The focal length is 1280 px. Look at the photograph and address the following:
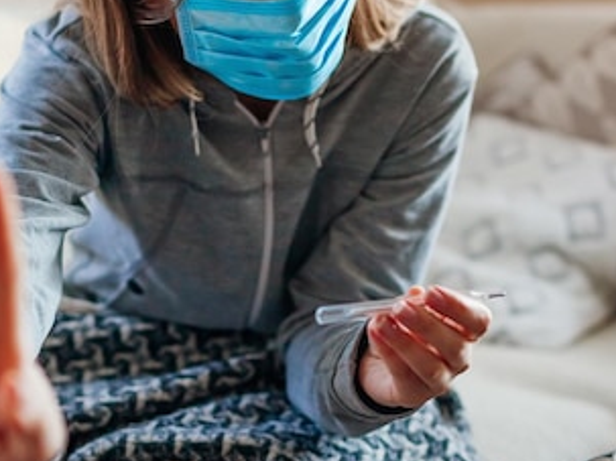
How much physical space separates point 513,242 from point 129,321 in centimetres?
74

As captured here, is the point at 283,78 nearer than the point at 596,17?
Yes

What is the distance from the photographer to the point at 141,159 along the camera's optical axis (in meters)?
1.05

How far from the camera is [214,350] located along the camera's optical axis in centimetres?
113

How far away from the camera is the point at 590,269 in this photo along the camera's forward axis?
5.55 feet

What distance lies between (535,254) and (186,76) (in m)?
0.81

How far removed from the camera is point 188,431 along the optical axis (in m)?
0.97

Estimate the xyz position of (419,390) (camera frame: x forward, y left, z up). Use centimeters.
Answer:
(88, -8, -11)

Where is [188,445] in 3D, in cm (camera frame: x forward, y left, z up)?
(96, 9, -16)

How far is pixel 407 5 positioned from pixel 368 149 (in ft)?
0.42

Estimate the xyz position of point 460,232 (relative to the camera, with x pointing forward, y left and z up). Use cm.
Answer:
(174, -21, 0)

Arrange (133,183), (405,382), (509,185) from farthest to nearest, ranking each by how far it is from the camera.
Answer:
(509,185), (133,183), (405,382)

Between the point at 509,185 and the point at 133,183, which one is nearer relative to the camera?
the point at 133,183

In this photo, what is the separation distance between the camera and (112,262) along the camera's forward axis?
1139 millimetres

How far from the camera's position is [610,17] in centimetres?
198

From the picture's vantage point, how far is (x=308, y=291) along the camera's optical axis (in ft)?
3.62

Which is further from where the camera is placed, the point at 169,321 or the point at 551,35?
the point at 551,35

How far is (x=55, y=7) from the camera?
1.08m

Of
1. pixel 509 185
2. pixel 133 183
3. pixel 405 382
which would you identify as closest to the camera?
pixel 405 382

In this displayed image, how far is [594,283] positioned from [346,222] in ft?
2.24

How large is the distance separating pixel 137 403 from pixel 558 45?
1194 millimetres

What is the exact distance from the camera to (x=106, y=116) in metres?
1.02

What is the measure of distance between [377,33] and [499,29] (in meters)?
1.06
